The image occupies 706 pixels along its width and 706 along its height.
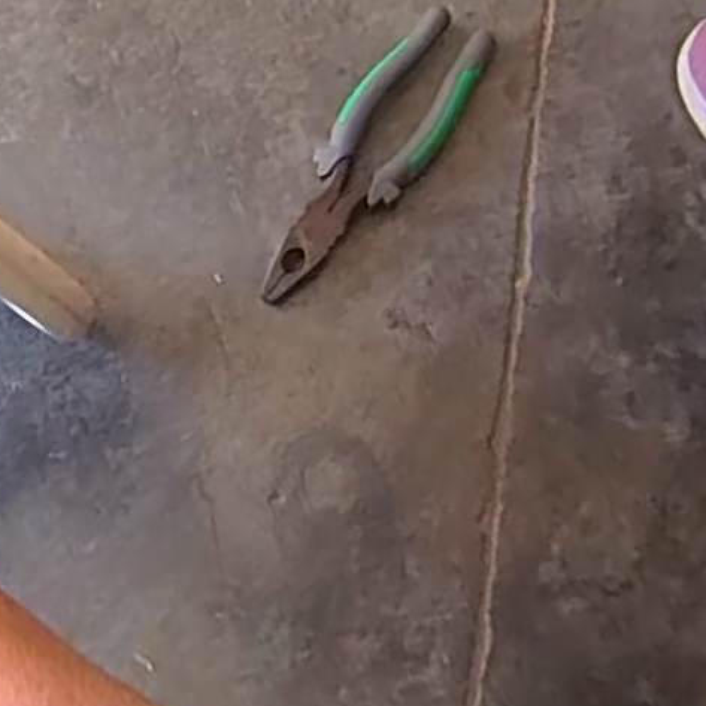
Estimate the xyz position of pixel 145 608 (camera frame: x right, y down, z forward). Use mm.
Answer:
(-109, 128, 489)

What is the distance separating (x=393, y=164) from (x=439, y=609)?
0.791 feet

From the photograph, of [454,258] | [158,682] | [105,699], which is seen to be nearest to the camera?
[105,699]

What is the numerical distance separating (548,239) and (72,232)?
0.917 ft

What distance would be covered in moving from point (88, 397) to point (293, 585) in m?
0.15

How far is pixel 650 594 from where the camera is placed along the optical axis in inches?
19.96

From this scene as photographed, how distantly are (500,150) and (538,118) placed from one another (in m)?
0.03

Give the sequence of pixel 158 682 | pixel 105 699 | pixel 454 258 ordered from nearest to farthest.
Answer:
pixel 105 699
pixel 158 682
pixel 454 258

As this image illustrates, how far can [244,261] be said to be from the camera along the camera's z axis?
0.53 metres

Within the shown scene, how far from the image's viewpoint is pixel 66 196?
1.728 ft

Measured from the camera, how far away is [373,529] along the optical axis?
0.51 m

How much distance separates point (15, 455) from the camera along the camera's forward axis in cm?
49.8

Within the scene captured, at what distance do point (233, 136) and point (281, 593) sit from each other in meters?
0.26

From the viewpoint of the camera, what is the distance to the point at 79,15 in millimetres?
554

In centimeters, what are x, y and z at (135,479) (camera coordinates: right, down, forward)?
(-11.9, 6.6, 49.9)

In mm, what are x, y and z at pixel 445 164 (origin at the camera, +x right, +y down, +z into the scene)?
(55, -114, 541)

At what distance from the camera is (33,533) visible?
492 mm

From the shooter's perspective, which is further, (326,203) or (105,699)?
(326,203)

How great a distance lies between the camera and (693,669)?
502 mm

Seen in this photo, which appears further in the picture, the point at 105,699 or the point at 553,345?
the point at 553,345

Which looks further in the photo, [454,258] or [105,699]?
[454,258]

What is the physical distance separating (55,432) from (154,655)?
0.411ft

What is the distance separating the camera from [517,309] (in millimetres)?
531
